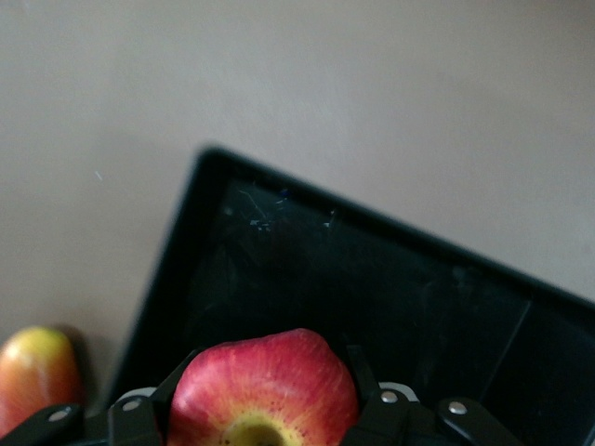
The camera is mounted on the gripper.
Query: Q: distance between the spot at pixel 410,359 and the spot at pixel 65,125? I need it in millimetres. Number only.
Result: 377
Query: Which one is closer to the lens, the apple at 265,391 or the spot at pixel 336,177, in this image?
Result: apple at 265,391
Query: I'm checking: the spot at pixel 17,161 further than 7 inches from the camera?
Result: Yes
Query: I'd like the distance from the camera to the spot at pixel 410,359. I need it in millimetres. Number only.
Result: 344
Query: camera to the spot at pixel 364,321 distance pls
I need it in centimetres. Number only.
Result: 33.8
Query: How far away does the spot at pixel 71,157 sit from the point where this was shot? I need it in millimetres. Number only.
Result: 313
